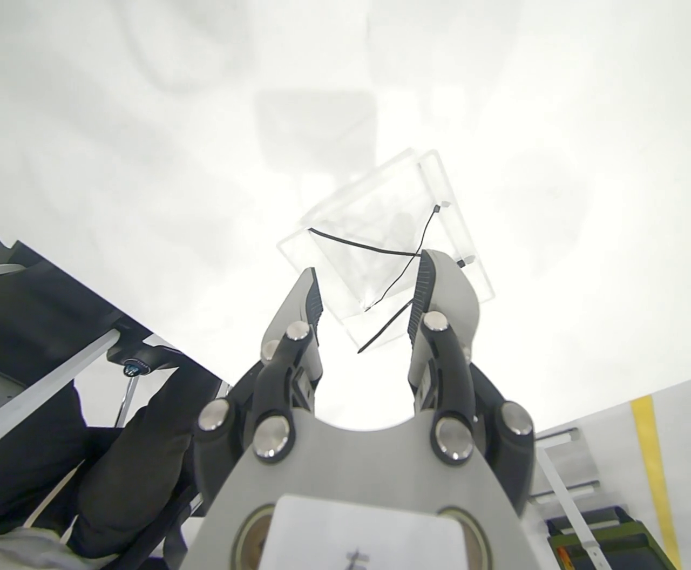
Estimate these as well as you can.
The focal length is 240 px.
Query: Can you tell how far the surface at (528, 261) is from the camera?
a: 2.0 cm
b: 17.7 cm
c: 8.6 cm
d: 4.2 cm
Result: b
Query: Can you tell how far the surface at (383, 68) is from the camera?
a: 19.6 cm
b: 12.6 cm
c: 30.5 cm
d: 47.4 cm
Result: b
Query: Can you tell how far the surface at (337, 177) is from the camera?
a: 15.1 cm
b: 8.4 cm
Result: a
